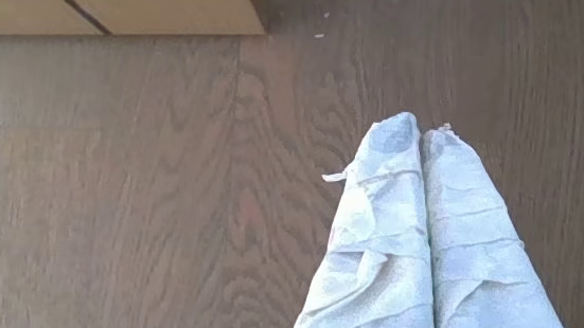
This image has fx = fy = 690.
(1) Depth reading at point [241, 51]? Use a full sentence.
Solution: Point [241, 51] is at a depth of 703 mm.
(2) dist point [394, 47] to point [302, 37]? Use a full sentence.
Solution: The distance of point [394, 47] from point [302, 37] is about 93 mm.
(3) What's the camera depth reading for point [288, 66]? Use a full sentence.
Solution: Along the camera's viewing axis, point [288, 66] is 697 mm out.
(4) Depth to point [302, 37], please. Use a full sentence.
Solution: The distance between the lens and point [302, 37] is 700 mm.
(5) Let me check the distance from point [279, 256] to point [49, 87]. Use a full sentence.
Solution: The direct distance between point [279, 256] and point [49, 87] works out to 285 mm.
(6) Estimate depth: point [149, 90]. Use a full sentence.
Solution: From the lens, point [149, 90] is about 703 mm away.
